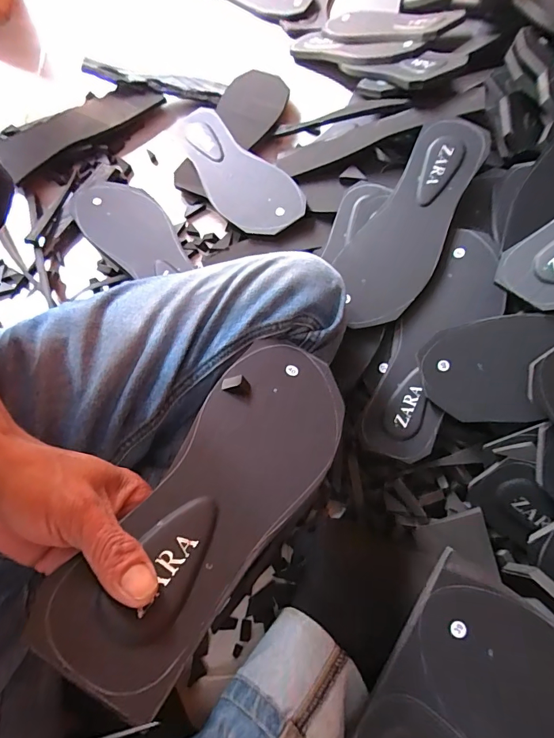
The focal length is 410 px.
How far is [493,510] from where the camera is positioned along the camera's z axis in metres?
0.388

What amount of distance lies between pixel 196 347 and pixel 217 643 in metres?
0.285

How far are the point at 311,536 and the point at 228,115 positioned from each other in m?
0.611

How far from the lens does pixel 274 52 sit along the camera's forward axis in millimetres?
767

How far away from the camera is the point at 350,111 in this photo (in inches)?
21.46

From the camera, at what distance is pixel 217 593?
0.214m

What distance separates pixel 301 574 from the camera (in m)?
0.409

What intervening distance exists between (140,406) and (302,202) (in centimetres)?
33.6

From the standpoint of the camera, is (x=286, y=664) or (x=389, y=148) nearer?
(x=286, y=664)

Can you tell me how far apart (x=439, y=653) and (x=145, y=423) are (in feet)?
0.939

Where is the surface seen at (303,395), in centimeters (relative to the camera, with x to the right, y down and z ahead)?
(2.1, 2.1, 32.6)

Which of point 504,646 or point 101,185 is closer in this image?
point 504,646

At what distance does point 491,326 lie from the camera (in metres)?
0.384

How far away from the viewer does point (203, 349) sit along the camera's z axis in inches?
13.94

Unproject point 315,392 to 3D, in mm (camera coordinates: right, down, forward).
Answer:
(32, 19, 330)

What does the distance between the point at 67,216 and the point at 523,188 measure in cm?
55.0

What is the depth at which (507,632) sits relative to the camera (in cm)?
29.5

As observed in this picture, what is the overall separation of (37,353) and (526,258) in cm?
45.2

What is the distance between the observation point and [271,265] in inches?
14.55

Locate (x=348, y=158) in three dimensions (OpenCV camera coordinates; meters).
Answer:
(0.092, -0.272, 0.527)

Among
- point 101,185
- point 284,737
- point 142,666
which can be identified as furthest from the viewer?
point 101,185

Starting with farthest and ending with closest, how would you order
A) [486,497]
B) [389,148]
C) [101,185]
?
[101,185]
[389,148]
[486,497]
